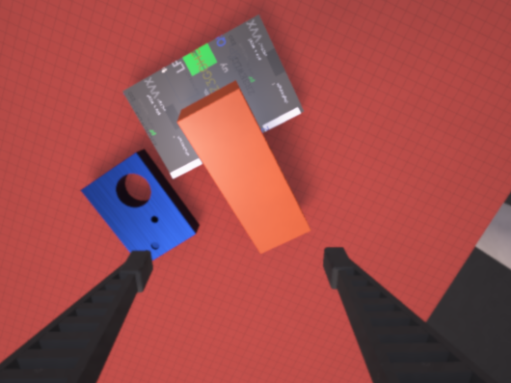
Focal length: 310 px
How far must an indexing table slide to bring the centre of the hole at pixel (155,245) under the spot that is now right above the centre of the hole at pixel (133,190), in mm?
55 mm
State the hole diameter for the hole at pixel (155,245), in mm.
8 mm
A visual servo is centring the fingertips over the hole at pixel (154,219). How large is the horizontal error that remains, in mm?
91 mm
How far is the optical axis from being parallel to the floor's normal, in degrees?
16°
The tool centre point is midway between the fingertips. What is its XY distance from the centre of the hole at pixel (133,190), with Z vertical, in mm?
100 mm
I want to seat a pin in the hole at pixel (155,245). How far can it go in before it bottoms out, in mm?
3 mm
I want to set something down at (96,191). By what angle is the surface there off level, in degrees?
0°
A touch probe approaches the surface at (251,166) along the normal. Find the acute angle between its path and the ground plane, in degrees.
76°
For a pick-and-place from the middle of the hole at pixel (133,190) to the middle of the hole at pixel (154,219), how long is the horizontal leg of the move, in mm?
32 mm
